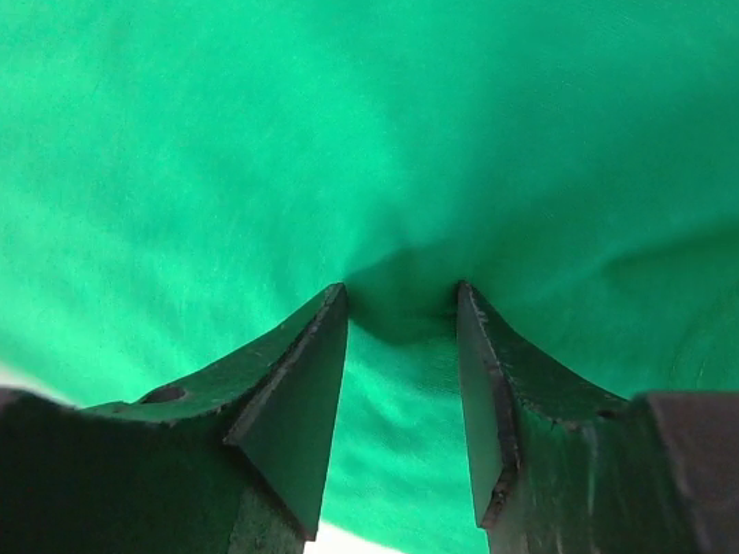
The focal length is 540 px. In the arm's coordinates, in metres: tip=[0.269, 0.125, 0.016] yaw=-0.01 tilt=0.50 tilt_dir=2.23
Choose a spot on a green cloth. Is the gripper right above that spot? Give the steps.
Green cloth: at (575, 110)
Going straight down, the gripper lands at: (402, 295)
Offset right in the picture ≈ 0.039 m
Offset up in the picture ≈ 0.053 m
Picture right, in the arm's axes = (cos(yaw), sin(yaw)) = (cos(-0.01), sin(-0.01)) = (1.000, -0.010)
Picture up, in the arm's axes = (-sin(yaw), cos(yaw)) = (0.010, 1.000)
Move = offset right × picture right + offset up × picture up = 0.039 × (1.000, -0.010) + 0.053 × (0.010, 1.000) = (0.040, 0.053) m
Goal = tip + move = (0.269, 0.125) + (0.040, 0.053) = (0.309, 0.178) m
Length of the move = √(0.040² + 0.053²) = 0.066 m
Lined up (within 0.02 m)? 0.066 ≥ 0.02, so no
